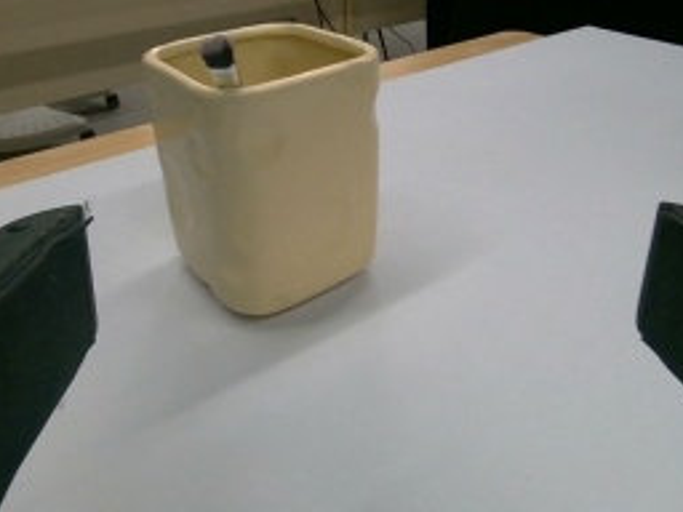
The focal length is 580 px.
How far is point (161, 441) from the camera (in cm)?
20.5
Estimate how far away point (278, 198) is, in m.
0.23
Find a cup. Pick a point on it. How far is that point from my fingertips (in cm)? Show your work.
Where the fingertips would meet: pixel (355, 225), depth ≈ 11.2 cm
Cup: pixel (268, 164), depth ≈ 21.5 cm
Ahead = object depth - fingertip depth = 21.5 - 11.2 = 10.3 cm
Right of the fingertips ≈ -2.2 cm
Down from the fingertips ≈ -1.7 cm
Straight-line distance = √(ahead² + right² + down²) = √(10.3² + (-2.2)² + (-1.7)²) = 10.7 cm
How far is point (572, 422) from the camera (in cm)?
20.4
